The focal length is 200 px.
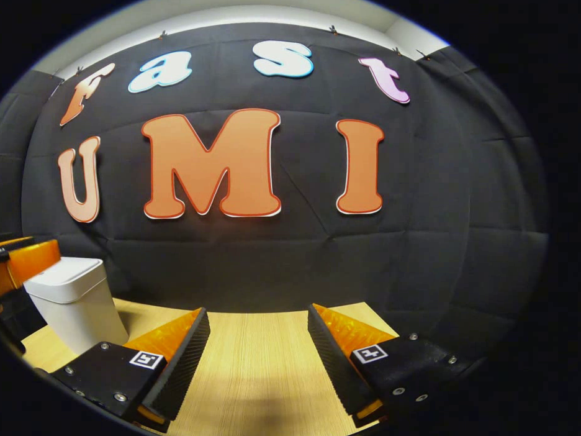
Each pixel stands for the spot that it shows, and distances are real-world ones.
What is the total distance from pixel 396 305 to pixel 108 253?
1063mm

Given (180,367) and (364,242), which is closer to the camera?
(180,367)

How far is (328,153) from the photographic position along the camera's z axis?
49.0 cm

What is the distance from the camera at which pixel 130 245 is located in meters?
0.431

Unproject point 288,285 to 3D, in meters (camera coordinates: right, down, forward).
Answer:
(0.001, 0.224, 0.559)

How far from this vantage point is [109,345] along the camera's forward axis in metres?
0.047

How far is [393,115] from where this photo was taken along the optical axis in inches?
20.60

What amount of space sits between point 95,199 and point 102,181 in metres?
0.069

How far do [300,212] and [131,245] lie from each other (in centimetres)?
48.8

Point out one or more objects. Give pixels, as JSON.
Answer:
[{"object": "bin", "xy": [73, 297]}]

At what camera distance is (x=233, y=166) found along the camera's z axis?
0.437m

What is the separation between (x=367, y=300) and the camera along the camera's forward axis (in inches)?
25.15

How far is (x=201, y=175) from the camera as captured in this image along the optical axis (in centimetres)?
42.5

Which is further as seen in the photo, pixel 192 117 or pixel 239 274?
pixel 239 274

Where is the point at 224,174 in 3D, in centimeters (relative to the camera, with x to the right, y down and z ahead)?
(-15.1, -11.6, 43.7)

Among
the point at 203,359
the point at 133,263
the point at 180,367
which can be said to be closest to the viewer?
the point at 180,367

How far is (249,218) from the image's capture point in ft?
1.577

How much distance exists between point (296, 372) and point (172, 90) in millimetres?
869
